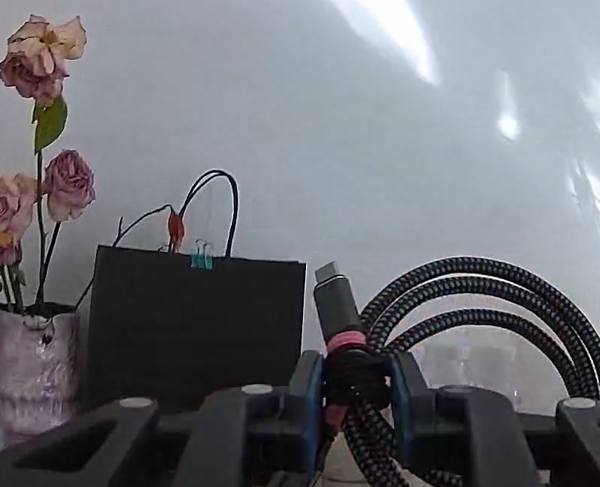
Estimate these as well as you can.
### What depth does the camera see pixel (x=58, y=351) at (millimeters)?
About 616mm.

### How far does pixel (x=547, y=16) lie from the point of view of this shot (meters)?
Its depth is about 0.742m.

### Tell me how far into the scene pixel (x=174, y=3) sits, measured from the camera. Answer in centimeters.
It's 72.8cm away.

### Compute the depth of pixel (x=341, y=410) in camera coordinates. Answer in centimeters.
14.4cm.

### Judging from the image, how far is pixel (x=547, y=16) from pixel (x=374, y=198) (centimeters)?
It comes to 39.7cm.

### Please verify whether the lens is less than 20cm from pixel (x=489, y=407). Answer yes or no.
Yes.

